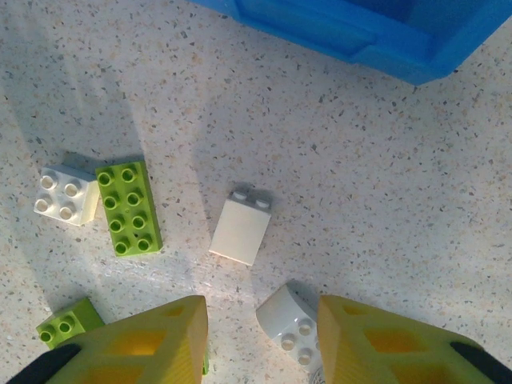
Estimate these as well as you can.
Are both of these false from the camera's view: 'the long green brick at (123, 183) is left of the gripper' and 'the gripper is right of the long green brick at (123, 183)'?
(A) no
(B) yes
(A) no

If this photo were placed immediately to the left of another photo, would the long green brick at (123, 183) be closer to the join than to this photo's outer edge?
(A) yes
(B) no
(B) no

